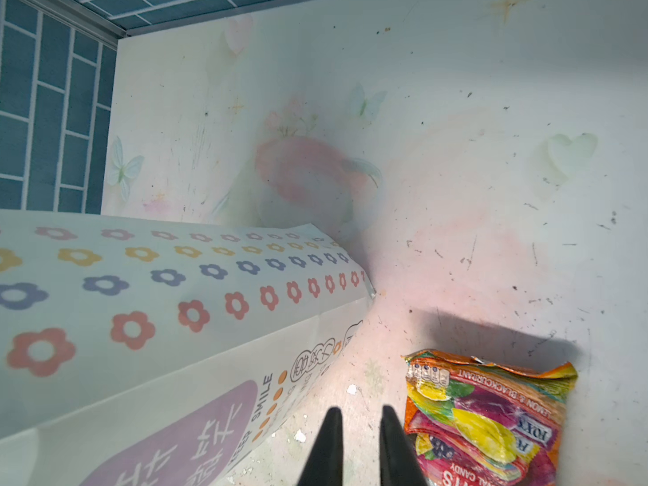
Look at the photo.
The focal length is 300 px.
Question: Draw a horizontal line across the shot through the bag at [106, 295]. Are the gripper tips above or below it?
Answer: below

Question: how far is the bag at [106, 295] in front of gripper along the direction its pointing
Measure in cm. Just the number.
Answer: 3.1

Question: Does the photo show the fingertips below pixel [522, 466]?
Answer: no

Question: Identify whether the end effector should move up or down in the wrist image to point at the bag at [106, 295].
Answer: up

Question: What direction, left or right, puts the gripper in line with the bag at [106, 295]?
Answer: left

